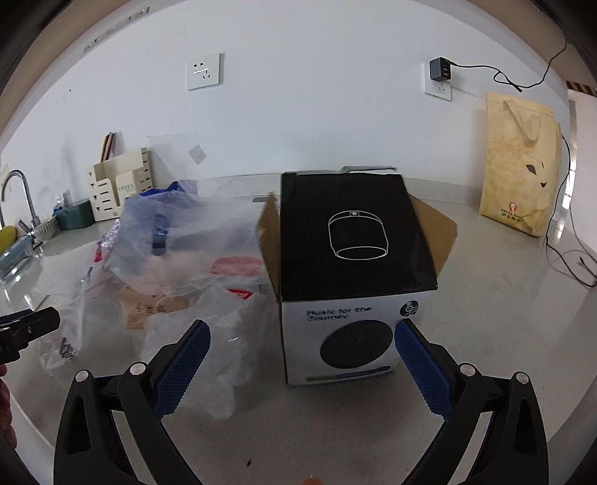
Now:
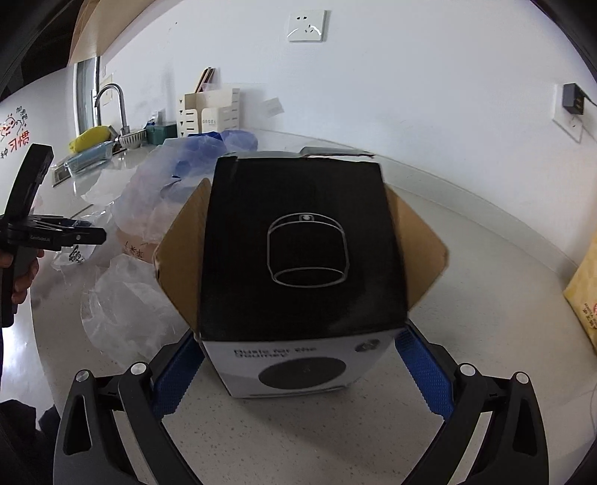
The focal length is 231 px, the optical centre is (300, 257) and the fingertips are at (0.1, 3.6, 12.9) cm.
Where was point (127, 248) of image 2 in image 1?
[141, 309]
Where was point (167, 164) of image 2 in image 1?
[144, 219]
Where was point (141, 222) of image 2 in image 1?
[150, 279]
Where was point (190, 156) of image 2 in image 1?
[163, 208]
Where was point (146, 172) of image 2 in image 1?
[128, 232]
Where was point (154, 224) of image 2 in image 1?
[167, 276]
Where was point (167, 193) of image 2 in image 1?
[167, 245]
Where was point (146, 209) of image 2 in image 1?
[147, 266]
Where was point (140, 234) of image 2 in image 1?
[156, 289]
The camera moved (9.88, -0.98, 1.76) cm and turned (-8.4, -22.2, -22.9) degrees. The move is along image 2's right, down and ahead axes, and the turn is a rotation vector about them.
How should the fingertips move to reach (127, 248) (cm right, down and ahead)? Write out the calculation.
Same point in image 1: (141, 309)
Lens distortion: too large to triangulate
Estimated depth: about 17.9 cm
Right of the camera: about -17.0 cm
Down from the camera: about -0.9 cm
Offset = (right, down, depth) - fingertips = (-17.0, -0.9, 17.9) - (0.1, 3.6, 12.9) = (-17.1, -4.5, 5.0) cm
If I closed now, would that point be between the fingertips? no
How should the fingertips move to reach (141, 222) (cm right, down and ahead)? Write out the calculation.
Same point in image 1: (150, 279)
Lens distortion: too large to triangulate
Estimated depth: about 18.3 cm
Right of the camera: about -15.4 cm
Down from the camera: about -3.4 cm
Offset = (right, down, depth) - fingertips = (-15.4, -3.4, 18.3) - (0.1, 3.6, 12.9) = (-15.5, -7.0, 5.4) cm
If I closed now, would that point be between the fingertips? no
